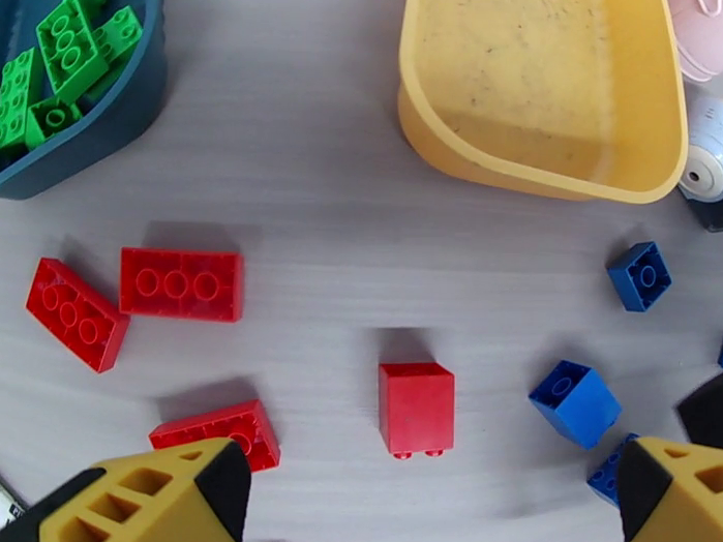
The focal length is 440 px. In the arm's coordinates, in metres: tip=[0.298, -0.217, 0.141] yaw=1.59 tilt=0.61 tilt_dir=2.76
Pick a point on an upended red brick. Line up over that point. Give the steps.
Upended red brick: pixel (417, 405)
Going straight down, the gripper lands at: (353, 381)
Error right in the picture: about 0.026 m
Error up in the picture: about -0.007 m
Picture right, in the arm's axes = (cos(yaw), sin(yaw)) = (cos(1.59), sin(1.59)) = (-0.019, 1.000)
Picture up, in the arm's axes = (-sin(yaw), cos(yaw)) = (-1.000, -0.019)
Move = error right * picture right + error up * picture up = 0.026 * (-0.019, 1.000) + (-0.007) * (-1.000, -0.019) = (0.007, 0.026) m
Goal = tip + move = (0.298, -0.217) + (0.007, 0.026) = (0.305, -0.191) m
Distance to move = sqrt(0.007^2 + 0.026^2) = 0.027 m
Already lined up (within 0.02 m)? 0.027 >= 0.02, so no
